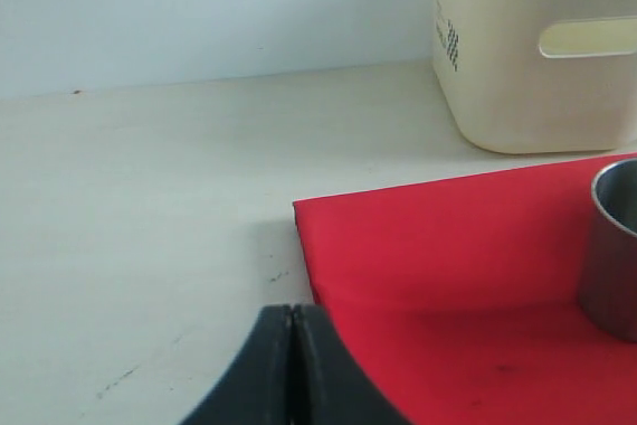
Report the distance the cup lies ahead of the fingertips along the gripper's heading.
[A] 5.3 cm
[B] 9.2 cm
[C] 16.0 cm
C
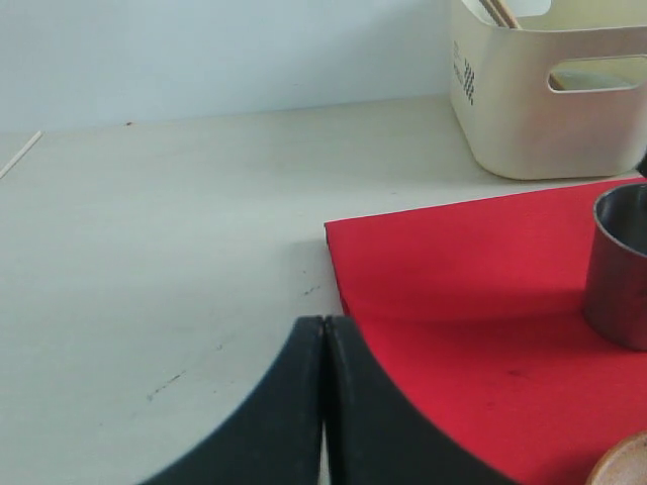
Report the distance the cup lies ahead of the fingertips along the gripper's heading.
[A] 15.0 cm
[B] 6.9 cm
A
